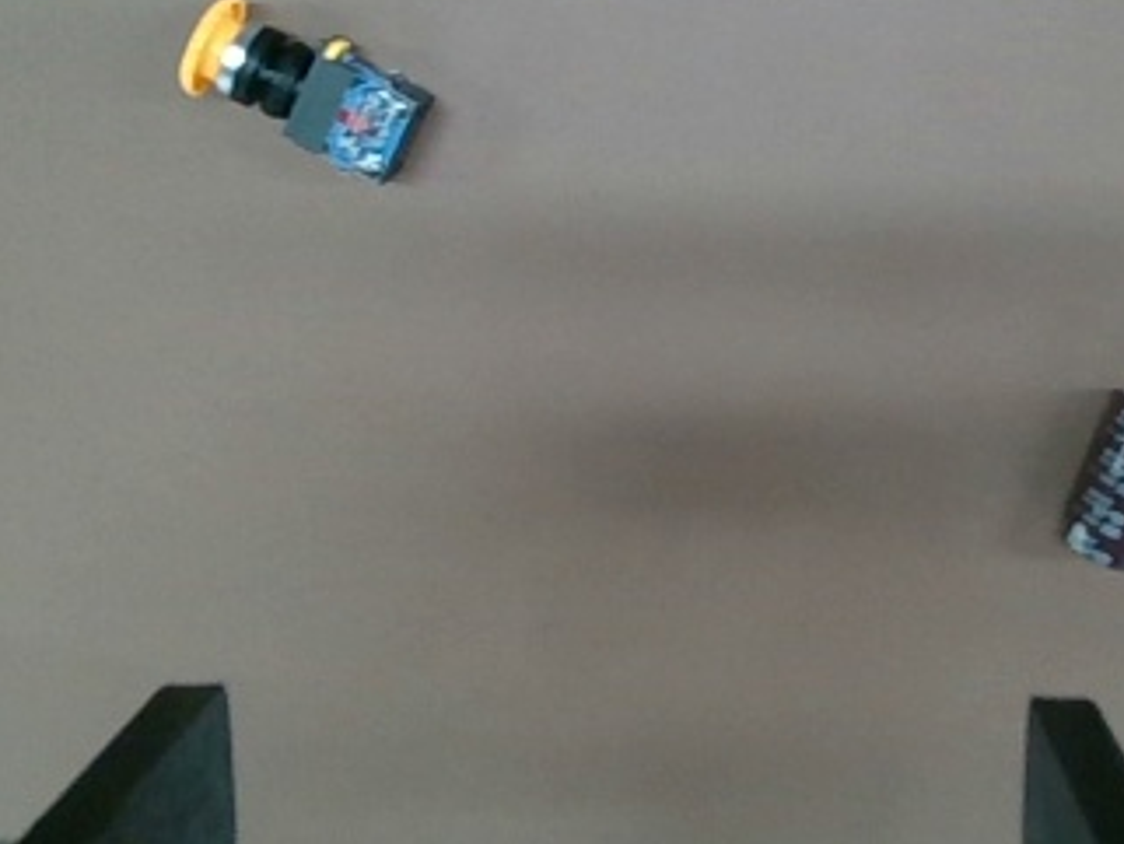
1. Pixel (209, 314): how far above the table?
It's 0.0 centimeters up.
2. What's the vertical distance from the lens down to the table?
The camera is at 49.4 centimeters.
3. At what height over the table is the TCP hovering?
The drop is 34.4 centimeters.
